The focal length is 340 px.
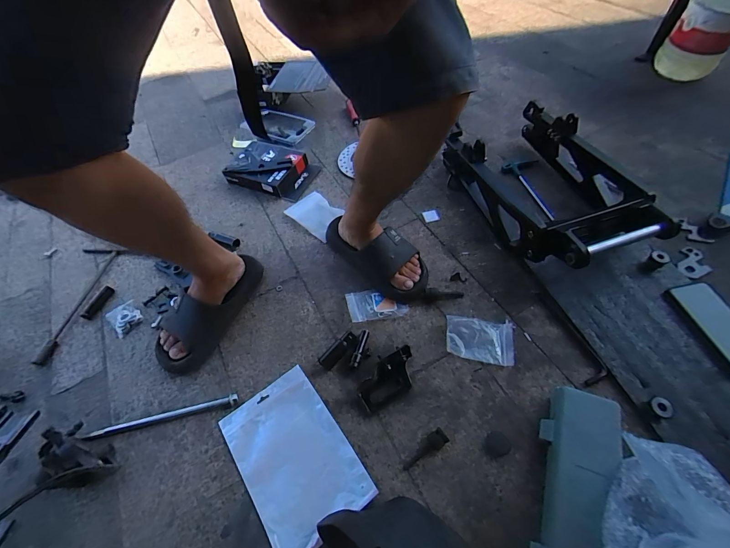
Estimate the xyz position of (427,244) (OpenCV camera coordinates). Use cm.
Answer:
(13.6, -6.4, 73.5)

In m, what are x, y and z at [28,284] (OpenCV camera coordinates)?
(-0.767, 0.024, 0.764)

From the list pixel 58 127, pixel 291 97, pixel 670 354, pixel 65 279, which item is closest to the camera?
pixel 58 127

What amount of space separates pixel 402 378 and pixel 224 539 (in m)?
0.340

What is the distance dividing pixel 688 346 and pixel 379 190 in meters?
0.573

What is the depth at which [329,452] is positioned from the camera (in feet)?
1.705

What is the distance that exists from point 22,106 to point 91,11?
0.112 meters

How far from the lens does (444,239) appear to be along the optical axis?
2.433 feet

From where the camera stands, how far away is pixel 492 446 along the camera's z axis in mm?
513

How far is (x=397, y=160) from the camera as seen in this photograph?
47.2 cm

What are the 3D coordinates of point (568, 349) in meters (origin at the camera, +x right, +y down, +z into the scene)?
(0.352, 0.131, 0.581)

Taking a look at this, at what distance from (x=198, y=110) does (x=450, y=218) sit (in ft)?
3.007

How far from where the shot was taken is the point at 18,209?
89.4 centimetres

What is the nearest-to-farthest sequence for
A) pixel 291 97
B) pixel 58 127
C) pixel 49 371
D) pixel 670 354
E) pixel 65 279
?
pixel 58 127 → pixel 670 354 → pixel 49 371 → pixel 65 279 → pixel 291 97

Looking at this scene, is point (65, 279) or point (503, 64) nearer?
point (65, 279)

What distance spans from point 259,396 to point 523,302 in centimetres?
51.5

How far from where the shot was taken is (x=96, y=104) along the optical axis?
13.65 inches

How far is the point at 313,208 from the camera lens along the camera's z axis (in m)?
0.812

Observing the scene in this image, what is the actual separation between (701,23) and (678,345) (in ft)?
2.854

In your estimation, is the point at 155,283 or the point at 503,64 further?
the point at 503,64

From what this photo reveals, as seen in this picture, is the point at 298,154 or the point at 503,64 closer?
the point at 298,154

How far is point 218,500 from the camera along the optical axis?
498 mm

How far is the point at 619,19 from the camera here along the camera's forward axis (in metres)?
1.145
